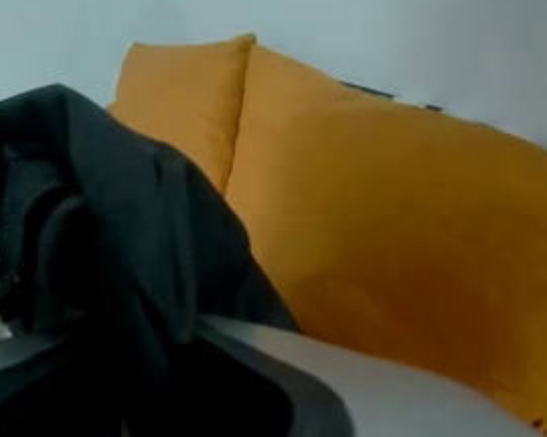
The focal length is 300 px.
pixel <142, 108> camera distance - 66.8 cm
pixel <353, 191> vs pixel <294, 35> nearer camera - Pixel <353, 191>
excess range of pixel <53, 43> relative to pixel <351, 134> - 68.4 cm
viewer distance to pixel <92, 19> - 94.9 cm
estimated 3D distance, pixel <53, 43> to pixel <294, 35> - 123.3 cm
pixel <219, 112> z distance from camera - 50.4 cm
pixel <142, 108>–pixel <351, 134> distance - 57.1 cm
